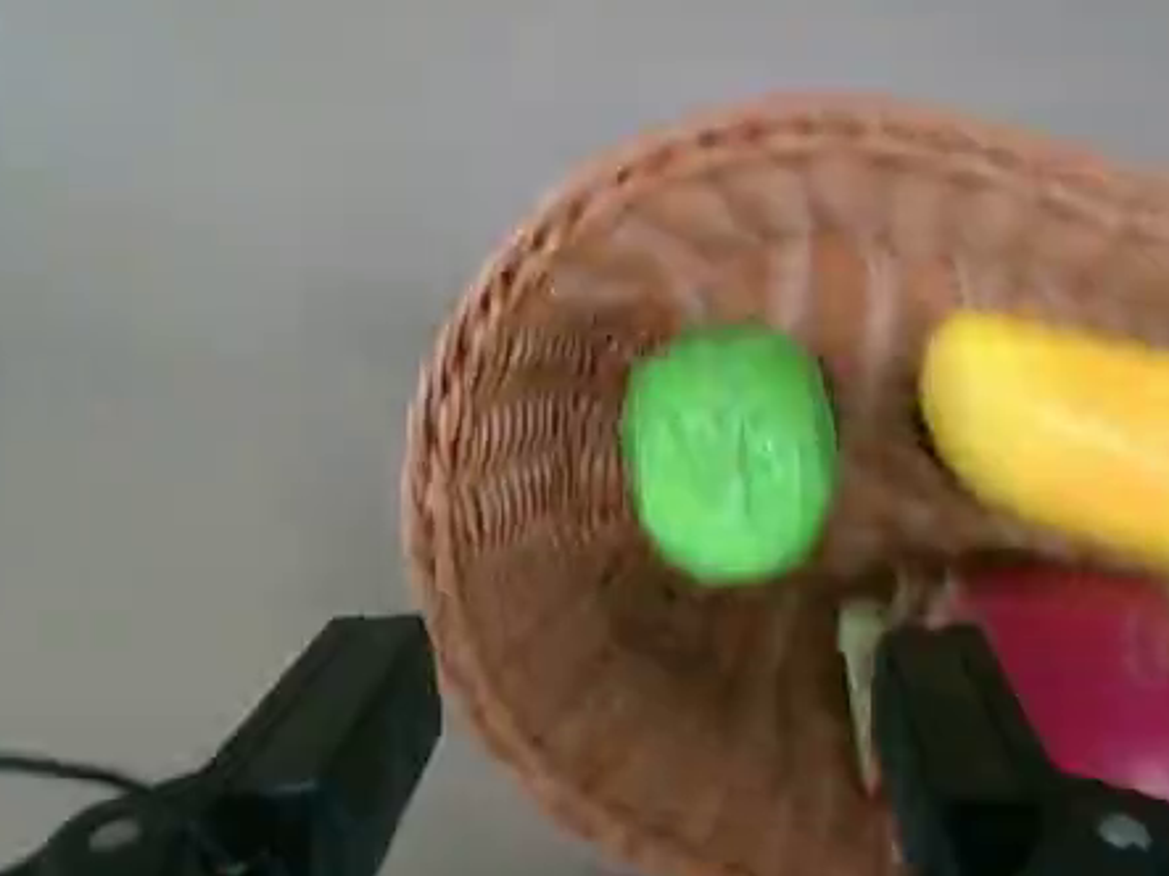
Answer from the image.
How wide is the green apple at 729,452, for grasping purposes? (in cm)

6.2 cm

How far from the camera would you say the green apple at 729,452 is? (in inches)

11.1 in

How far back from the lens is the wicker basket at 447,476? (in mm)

298 mm

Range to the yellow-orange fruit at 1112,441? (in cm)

28.8 cm

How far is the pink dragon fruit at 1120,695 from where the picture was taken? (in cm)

25.2 cm

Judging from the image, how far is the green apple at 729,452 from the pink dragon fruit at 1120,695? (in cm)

11.6 cm

